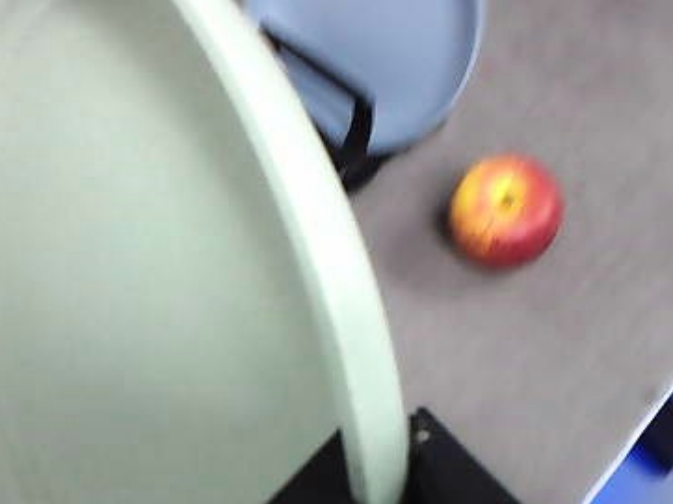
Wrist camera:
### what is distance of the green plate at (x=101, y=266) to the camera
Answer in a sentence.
The photo places the green plate at (x=101, y=266) at a depth of 189 millimeters.

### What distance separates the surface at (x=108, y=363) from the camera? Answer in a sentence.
The surface at (x=108, y=363) has a depth from the camera of 193 millimeters.

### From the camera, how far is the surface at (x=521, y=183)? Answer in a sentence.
The camera is separated from the surface at (x=521, y=183) by 519 millimeters.

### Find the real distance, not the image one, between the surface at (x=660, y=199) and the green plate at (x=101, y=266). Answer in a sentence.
The distance of the surface at (x=660, y=199) from the green plate at (x=101, y=266) is about 489 millimeters.

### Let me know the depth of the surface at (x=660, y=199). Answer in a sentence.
By my estimate, the surface at (x=660, y=199) is 587 millimeters from the camera.

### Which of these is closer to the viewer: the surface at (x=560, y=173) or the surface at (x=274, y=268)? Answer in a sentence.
Between the surface at (x=560, y=173) and the surface at (x=274, y=268), the one closer to the camera is the surface at (x=274, y=268).

